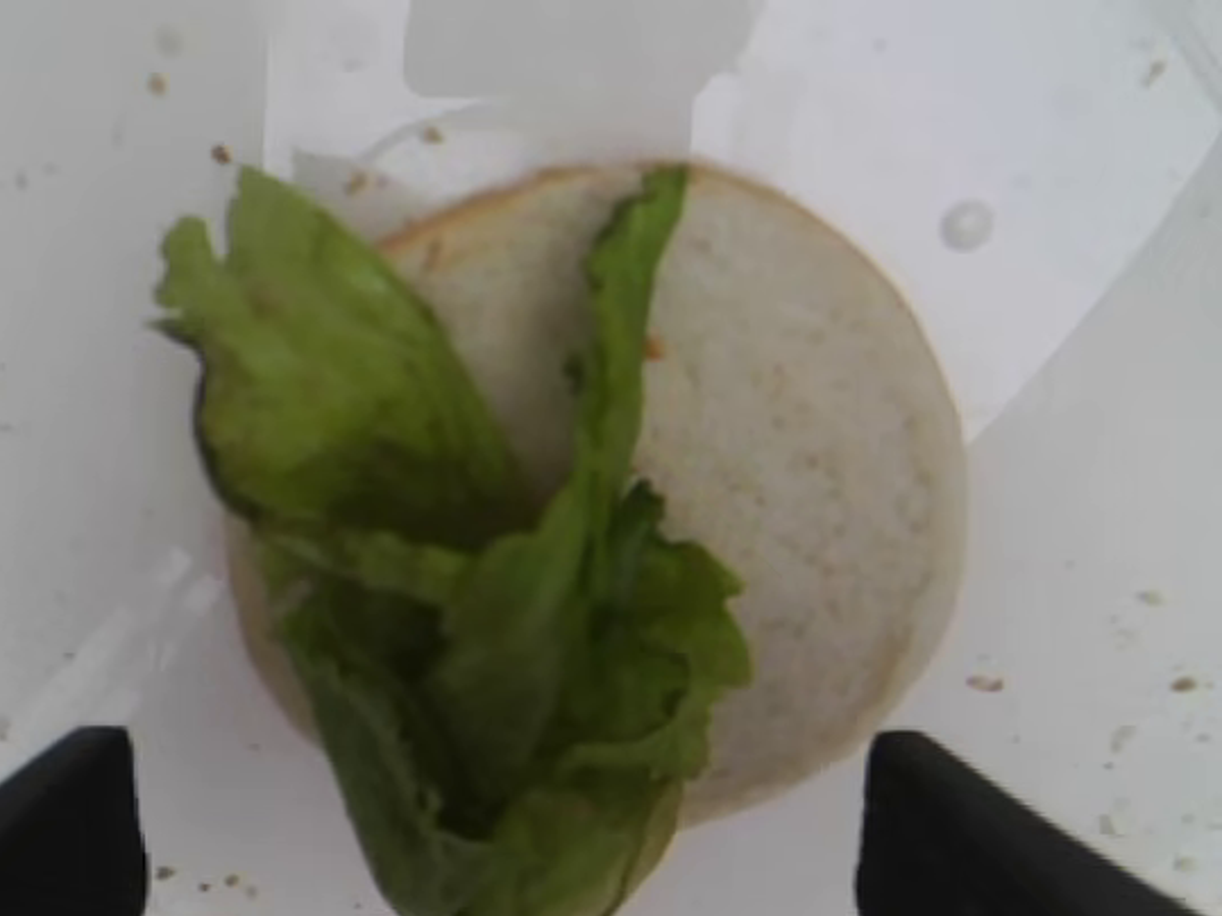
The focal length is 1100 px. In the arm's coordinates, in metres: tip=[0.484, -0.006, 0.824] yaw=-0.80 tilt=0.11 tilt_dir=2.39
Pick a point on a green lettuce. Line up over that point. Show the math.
Green lettuce: pixel (454, 615)
Going straight down, the gripper lands at: (506, 785)
Gap right in the picture ≈ -0.006 m
Gap up in the picture ≈ 0.021 m
Picture right, in the arm's axes = (cos(yaw), sin(yaw)) = (cos(-0.80), sin(-0.80)) = (0.697, -0.717)
Picture up, in the arm's axes = (-sin(yaw), cos(yaw)) = (0.717, 0.697)
Move = gap right × picture right + gap up × picture up = -0.006 × (0.697, -0.717) + 0.021 × (0.717, 0.697) = (0.011, 0.019) m
Target = tip + move = (0.484, -0.006) + (0.011, 0.019) = (0.495, 0.013) m
Length of the move = √(0.011² + 0.019²) = 0.022 m
Already lined up (within 0.02 m)? 0.022 ≥ 0.02, so no
